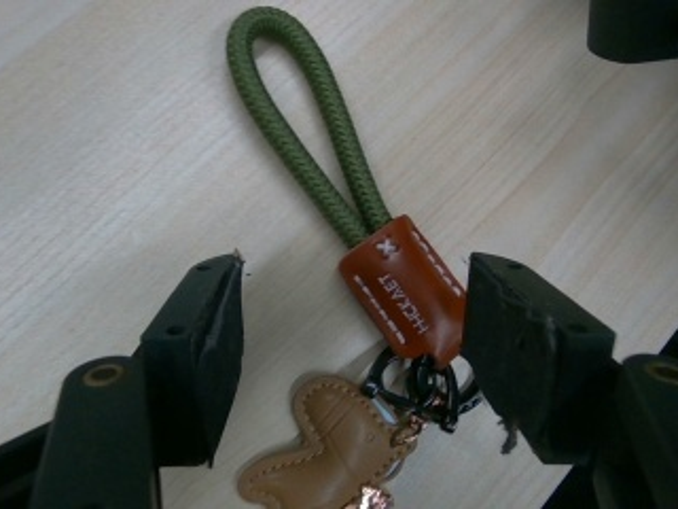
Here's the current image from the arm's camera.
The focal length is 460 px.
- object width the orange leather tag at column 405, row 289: 2 centimetres.
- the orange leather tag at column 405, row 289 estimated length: 4 centimetres.
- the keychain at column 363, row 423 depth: 12 centimetres.
